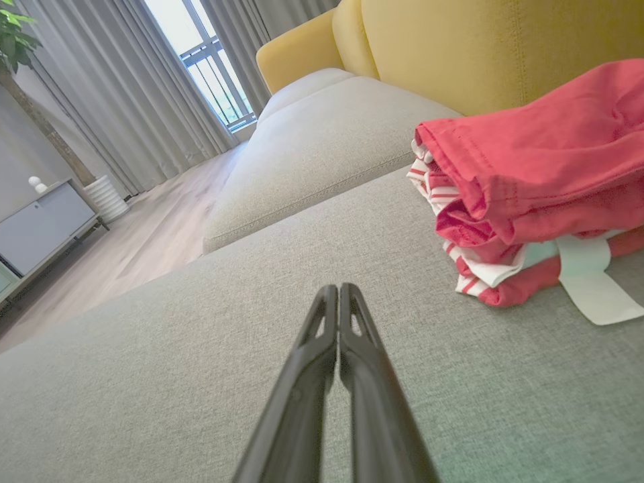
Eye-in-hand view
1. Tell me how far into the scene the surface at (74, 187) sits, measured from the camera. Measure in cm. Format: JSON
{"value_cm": 269.0}
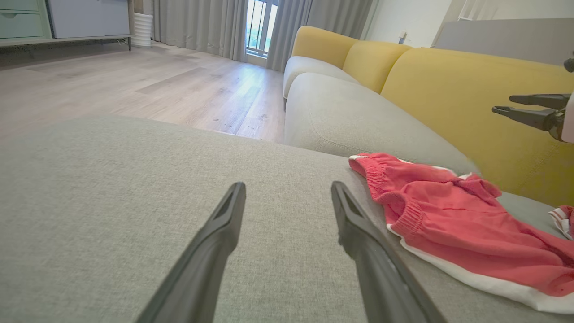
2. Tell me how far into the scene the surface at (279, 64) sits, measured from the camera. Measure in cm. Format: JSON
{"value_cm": 334.2}
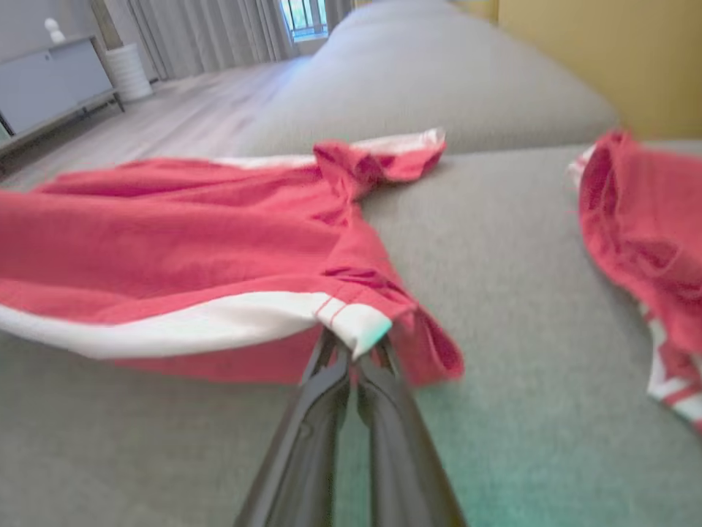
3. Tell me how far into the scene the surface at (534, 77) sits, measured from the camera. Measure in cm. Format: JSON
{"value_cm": 54.6}
